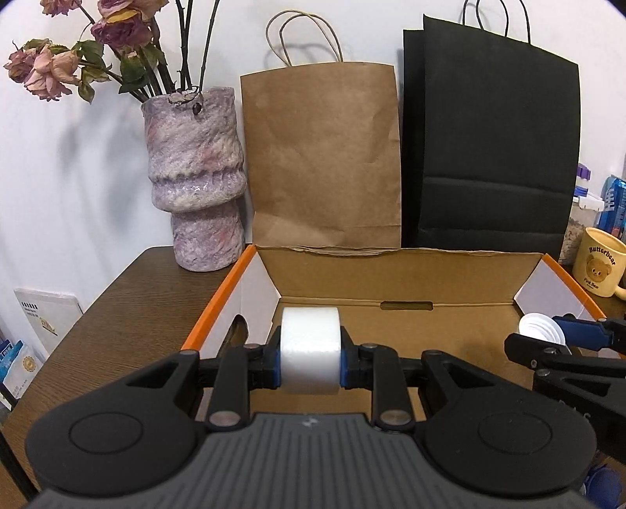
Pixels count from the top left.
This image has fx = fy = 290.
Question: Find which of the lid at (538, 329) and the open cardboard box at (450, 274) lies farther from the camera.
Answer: open cardboard box

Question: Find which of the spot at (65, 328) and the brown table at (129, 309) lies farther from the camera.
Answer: spot at (65, 328)

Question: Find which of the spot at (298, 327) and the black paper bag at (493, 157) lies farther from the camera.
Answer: black paper bag at (493, 157)

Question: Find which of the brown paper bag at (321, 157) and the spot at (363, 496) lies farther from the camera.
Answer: brown paper bag at (321, 157)

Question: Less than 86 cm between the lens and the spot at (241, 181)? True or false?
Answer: true

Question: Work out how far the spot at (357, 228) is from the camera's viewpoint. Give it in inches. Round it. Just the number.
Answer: 15

